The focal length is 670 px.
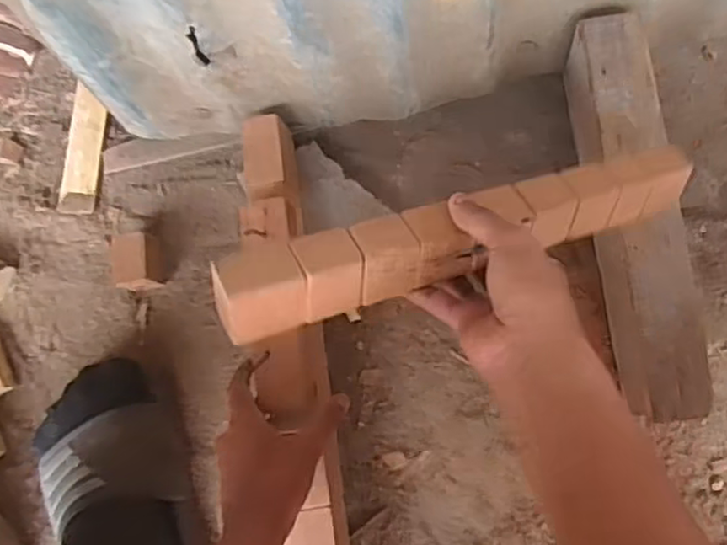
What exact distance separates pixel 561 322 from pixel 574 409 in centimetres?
4.3

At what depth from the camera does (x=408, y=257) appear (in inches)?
15.10

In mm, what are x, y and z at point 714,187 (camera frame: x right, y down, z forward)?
(364, -87, 641)

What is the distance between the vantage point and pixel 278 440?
51.3cm

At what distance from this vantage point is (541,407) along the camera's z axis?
30.8 cm

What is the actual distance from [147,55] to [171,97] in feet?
0.187

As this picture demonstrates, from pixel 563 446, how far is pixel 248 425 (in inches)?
10.94

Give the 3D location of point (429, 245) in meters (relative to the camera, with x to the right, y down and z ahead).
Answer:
(0.040, -0.016, 0.385)

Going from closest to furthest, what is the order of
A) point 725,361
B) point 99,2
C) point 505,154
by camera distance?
point 99,2 < point 725,361 < point 505,154

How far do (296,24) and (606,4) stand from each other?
28.7 centimetres

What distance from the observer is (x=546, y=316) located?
32.4cm

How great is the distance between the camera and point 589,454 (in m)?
0.297

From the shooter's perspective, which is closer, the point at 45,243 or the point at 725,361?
the point at 725,361

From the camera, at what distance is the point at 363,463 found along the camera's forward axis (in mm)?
631

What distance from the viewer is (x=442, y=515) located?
622 mm

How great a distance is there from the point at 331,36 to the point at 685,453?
1.583 ft

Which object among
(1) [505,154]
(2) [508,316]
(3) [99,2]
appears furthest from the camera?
(1) [505,154]

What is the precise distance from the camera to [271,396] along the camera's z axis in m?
0.552

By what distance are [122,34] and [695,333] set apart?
0.503 meters

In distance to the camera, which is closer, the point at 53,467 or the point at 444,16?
the point at 444,16

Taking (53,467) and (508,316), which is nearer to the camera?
(508,316)

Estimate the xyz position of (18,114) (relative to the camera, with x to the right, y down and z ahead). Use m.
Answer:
(-0.343, -0.164, 0.745)

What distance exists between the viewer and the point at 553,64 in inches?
25.49
